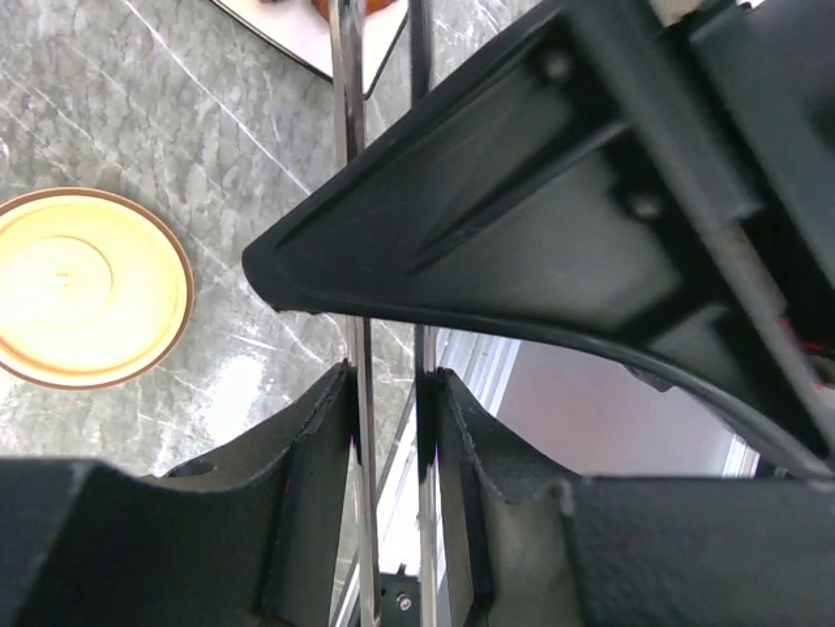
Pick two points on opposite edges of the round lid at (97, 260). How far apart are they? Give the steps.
True span: about 10.9 cm
Edge pixels: (97, 191), (97, 385)
Apparent span = 385 - 191 = 194 px
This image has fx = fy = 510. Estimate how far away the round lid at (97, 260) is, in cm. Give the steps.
Depth = focal length * true span / apparent span = 510 * 10.9 / 194 = 28.7 cm
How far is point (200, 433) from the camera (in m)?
0.34
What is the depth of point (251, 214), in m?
0.35
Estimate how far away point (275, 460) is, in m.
0.08
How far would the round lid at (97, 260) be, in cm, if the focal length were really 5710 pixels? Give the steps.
Depth = focal length * true span / apparent span = 5710 * 10.9 / 194 = 320.8 cm
